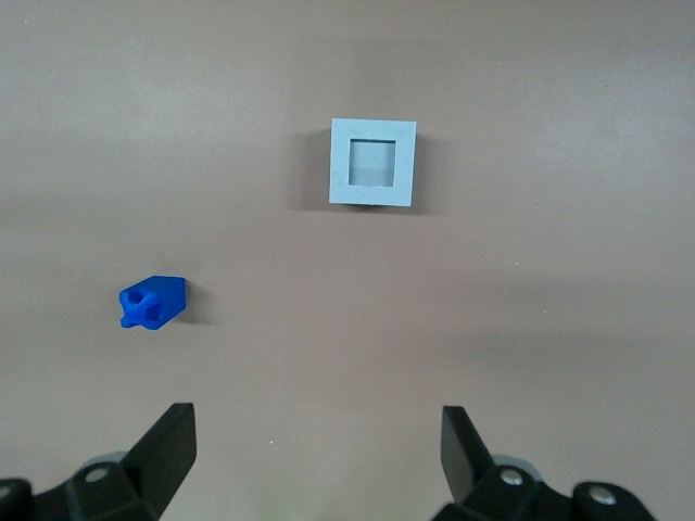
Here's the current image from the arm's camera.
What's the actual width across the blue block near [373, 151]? 0.089 metres
